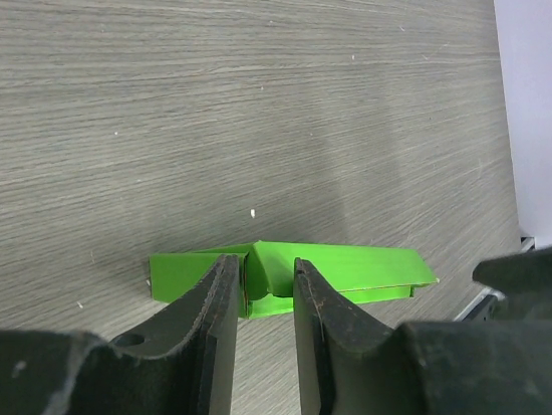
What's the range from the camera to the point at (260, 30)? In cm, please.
Approx. 26.7 centimetres.
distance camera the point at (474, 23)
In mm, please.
Approx. 518 millimetres.
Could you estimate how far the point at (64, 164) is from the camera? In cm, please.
Approx. 18.1 centimetres.
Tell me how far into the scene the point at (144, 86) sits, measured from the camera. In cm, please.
Approx. 20.9 centimetres.
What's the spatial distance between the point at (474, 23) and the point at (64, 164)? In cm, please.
Approx. 53.8 centimetres.
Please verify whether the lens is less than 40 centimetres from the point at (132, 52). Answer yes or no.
Yes.
